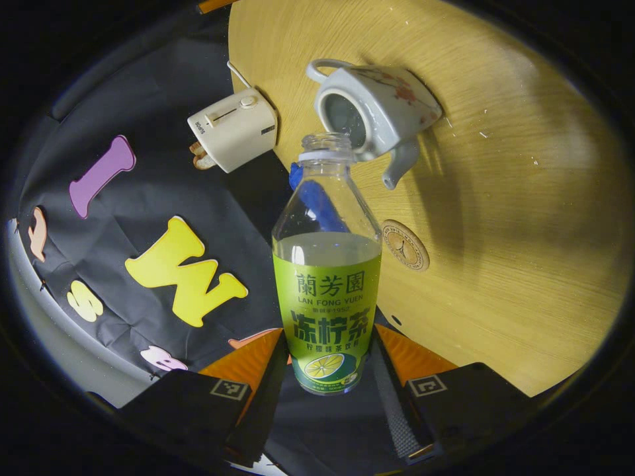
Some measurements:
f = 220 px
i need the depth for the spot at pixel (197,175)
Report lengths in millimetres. It's 479 mm away.
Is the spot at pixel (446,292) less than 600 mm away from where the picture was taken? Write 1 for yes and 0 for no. 1
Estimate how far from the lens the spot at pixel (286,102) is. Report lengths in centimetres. Roughly 31.9 cm from the viewpoint.
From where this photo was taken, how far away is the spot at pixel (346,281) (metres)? Roughly 0.091 m from the viewpoint.
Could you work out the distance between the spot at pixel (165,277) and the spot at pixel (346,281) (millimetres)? Around 660 mm.
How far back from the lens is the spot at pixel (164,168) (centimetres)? 43.7 cm from the camera.
